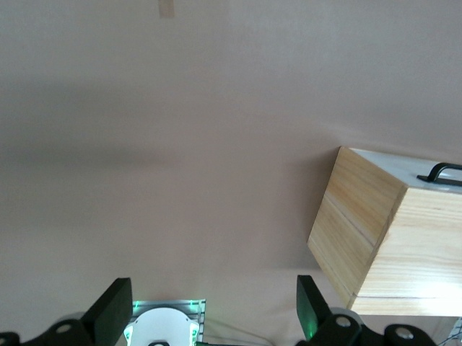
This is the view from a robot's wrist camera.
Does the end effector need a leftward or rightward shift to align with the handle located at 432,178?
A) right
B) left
A
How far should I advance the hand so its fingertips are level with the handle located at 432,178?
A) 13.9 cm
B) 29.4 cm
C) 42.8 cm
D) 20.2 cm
B
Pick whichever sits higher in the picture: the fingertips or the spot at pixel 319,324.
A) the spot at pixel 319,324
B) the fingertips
B
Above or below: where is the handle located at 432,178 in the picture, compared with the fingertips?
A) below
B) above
B
